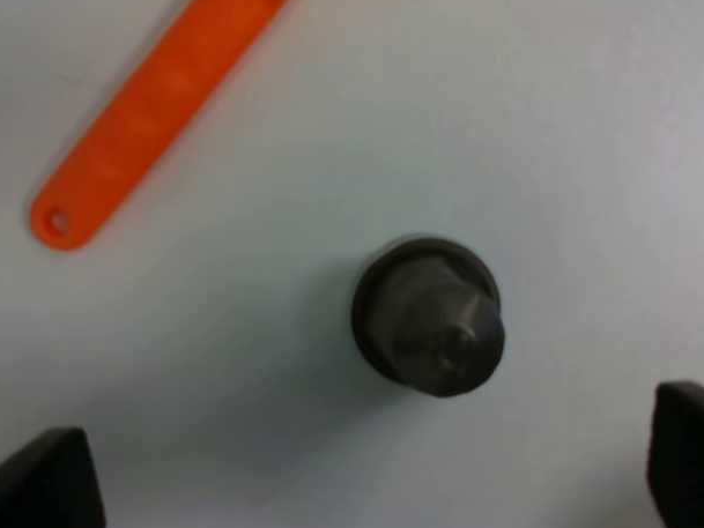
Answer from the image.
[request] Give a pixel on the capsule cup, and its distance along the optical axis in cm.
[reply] (x=429, y=317), 12.4 centimeters
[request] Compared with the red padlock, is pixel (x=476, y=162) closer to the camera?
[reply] Red padlock not found.
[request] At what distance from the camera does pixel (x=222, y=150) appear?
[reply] 14.6 centimeters.
